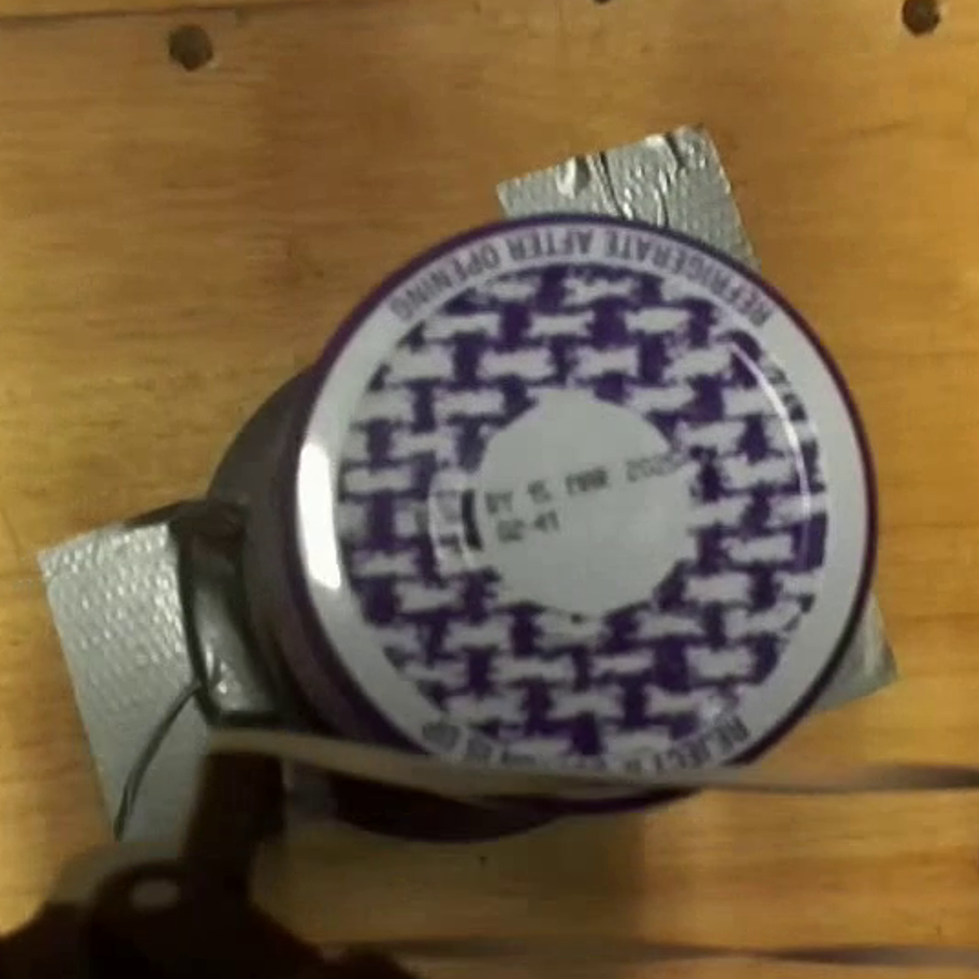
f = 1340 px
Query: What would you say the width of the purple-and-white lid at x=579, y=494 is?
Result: About 6.3 cm across.
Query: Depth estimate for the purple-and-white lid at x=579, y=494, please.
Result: Close to 14.4 cm.
